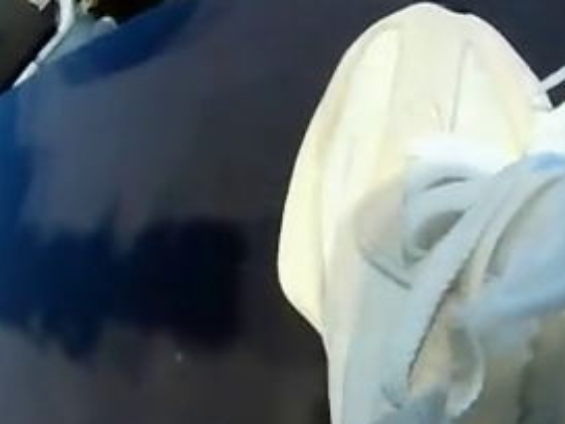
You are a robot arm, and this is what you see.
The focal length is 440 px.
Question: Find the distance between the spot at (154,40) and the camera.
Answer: The estimated depth of the spot at (154,40) from the camera is 377 mm.

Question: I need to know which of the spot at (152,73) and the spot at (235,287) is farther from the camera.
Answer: Between the spot at (152,73) and the spot at (235,287), the object deeper in the scene is the spot at (152,73).

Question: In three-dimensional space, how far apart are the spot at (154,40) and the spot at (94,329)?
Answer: The vector from the spot at (154,40) to the spot at (94,329) has a length of 256 mm.

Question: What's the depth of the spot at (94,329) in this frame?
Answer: The spot at (94,329) appears at a camera distance of 320 mm.

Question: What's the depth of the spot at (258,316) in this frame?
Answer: The z-distance from the camera to the spot at (258,316) is 256 mm.

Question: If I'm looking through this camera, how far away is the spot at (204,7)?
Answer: The depth of the spot at (204,7) is 360 mm.

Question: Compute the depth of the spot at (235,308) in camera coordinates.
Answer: The image puts the spot at (235,308) at a depth of 265 mm.

